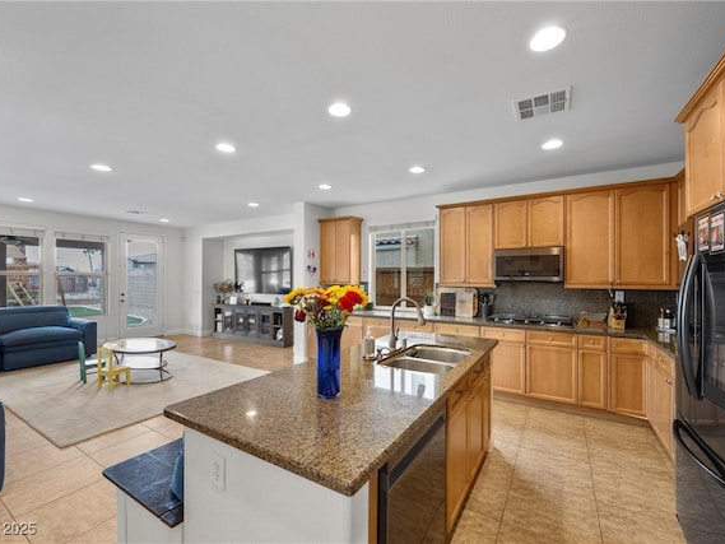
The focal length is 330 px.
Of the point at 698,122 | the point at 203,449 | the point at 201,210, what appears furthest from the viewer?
the point at 201,210

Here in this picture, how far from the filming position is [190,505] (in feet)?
4.22

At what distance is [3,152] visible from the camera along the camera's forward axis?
11.0 ft

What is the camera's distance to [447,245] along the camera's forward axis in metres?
4.51

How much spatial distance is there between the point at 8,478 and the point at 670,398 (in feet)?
15.7

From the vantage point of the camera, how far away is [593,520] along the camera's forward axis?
6.43 ft

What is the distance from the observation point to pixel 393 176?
406 cm

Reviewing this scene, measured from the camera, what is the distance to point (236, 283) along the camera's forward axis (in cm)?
807

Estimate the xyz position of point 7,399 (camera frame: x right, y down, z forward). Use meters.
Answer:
(-4.00, 1.44, 3.89)

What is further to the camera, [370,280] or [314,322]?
[370,280]

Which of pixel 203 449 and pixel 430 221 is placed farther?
pixel 430 221

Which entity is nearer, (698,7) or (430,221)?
(698,7)

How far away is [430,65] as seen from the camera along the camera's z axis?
6.31 feet

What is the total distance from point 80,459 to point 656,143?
219 inches

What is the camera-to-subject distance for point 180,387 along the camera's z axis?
14.0 ft

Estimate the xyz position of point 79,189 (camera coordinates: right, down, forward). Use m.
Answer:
(-3.88, -1.14, 4.72)

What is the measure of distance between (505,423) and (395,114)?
3031 mm

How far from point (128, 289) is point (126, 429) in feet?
17.7

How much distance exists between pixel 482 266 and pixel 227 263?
21.6 feet

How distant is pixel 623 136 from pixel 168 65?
3511mm

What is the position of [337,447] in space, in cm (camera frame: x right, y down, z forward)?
(-8, 55, 106)

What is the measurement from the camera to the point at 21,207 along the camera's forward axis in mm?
5971

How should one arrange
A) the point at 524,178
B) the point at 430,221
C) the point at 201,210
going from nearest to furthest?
the point at 524,178 < the point at 430,221 < the point at 201,210
